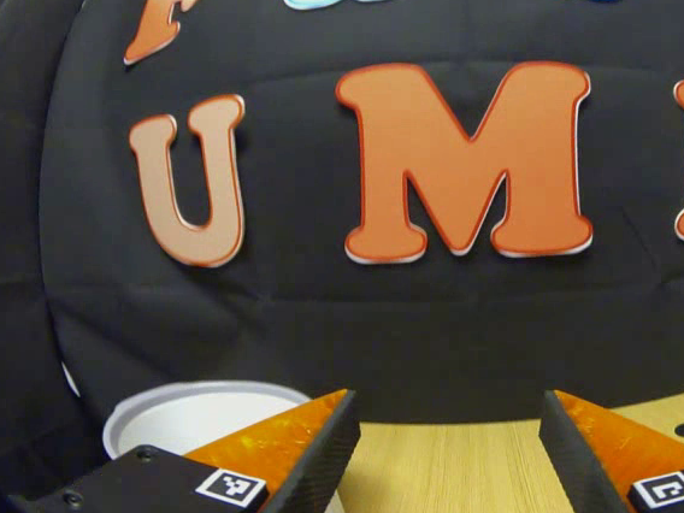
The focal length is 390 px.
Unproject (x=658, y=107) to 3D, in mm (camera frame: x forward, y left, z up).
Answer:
(235, -277, 152)

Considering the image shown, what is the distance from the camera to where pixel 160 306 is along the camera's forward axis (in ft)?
1.359

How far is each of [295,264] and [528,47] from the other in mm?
305

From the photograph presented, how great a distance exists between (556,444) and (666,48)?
39.8cm

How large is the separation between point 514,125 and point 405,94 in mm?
97

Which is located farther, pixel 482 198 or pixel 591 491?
pixel 482 198

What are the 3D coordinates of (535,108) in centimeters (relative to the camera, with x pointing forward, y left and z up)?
(26.6, -15.4, 13.9)

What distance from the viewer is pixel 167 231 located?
381mm

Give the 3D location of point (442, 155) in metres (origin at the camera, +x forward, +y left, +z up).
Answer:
(0.295, -0.080, 0.093)

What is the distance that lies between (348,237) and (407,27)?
220mm

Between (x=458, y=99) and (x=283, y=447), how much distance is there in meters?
0.303

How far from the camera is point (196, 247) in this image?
1.232ft

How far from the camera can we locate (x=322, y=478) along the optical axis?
9.6 cm

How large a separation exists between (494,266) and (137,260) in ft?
1.264

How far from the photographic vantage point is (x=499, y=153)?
0.929 feet

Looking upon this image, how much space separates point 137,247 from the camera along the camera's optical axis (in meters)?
0.405

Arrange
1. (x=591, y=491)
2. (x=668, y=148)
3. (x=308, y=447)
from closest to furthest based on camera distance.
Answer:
1. (x=591, y=491)
2. (x=308, y=447)
3. (x=668, y=148)

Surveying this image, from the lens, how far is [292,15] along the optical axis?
0.302 metres

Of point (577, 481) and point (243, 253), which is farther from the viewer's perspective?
point (243, 253)

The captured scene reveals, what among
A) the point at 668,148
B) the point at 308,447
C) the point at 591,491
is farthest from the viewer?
the point at 668,148

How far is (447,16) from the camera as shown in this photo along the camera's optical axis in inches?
10.61

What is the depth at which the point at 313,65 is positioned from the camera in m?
0.307

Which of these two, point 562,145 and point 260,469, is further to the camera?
point 562,145
